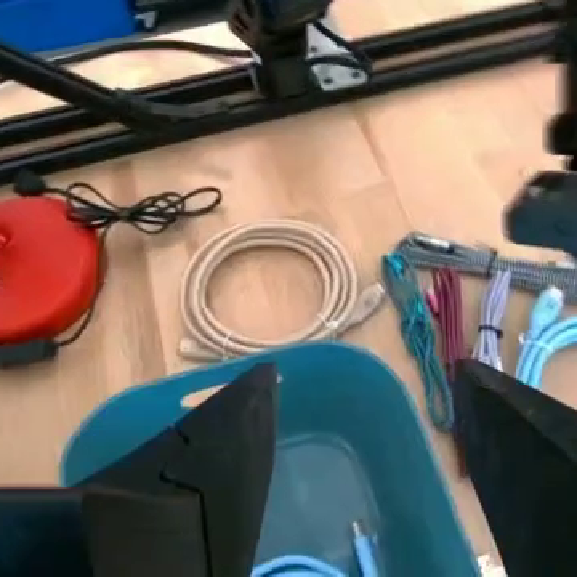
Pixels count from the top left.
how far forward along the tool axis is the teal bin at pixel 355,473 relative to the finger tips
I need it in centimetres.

Roughly 19.8 cm.

